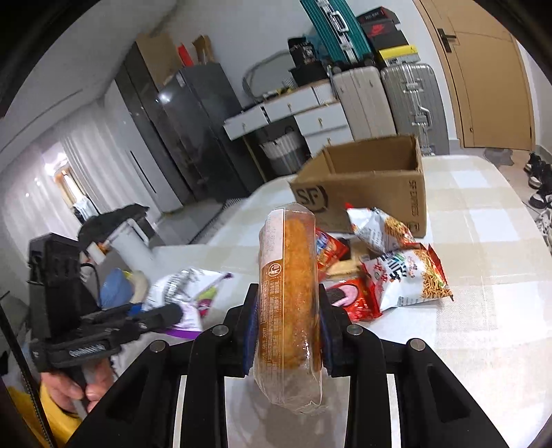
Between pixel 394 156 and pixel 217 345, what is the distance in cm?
44.4

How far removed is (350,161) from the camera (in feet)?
1.412

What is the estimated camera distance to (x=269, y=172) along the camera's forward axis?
2225 mm

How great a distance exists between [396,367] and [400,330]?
0.161 m

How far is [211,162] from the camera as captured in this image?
2.247 meters

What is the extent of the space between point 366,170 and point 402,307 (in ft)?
1.039

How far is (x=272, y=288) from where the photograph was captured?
105mm

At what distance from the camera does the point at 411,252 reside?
209 mm

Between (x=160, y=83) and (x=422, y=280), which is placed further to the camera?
(x=160, y=83)

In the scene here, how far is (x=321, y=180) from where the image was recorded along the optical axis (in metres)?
0.317

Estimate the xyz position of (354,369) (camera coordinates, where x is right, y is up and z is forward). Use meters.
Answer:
(0.024, -0.045, 0.061)

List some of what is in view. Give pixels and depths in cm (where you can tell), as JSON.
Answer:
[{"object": "dark fridge", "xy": [193, 131], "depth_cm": 203.3}, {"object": "clear-wrapped bread roll", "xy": [288, 293]}]

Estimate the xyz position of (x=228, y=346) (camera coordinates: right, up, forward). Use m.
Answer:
(-0.022, -0.041, 0.072)

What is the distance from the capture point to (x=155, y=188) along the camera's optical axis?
318.7cm

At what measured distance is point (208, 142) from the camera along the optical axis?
205.7 centimetres

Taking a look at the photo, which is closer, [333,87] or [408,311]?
[408,311]

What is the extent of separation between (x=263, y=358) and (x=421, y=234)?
0.295 m

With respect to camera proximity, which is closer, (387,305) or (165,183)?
(387,305)
